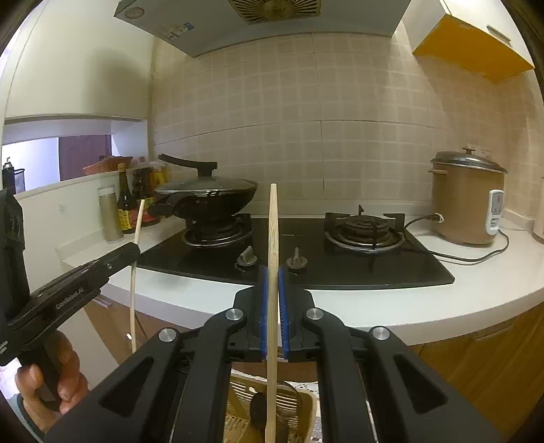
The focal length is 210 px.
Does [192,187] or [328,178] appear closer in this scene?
[192,187]

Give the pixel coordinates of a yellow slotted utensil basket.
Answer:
(239,405)

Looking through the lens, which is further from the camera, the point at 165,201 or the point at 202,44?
the point at 202,44

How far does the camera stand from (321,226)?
0.632 m

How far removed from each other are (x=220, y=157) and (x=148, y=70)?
664 millimetres

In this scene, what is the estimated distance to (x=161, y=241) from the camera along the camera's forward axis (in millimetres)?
605

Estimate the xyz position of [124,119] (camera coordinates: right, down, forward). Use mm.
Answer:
(-672, -465, 722)

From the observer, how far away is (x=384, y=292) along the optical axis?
0.299 m

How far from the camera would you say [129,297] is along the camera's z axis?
343 mm

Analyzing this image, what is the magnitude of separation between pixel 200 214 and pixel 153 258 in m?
0.166

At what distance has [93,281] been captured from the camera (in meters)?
0.107

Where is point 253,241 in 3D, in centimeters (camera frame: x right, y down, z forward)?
(-4.8, 5.1, 55.3)

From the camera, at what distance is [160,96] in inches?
32.09

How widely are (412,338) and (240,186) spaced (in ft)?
1.561

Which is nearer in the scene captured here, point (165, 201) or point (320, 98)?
point (165, 201)

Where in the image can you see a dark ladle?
(258, 409)

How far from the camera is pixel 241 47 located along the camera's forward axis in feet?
2.219

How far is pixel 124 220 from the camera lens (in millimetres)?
666

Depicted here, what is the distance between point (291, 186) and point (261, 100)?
1.184 feet
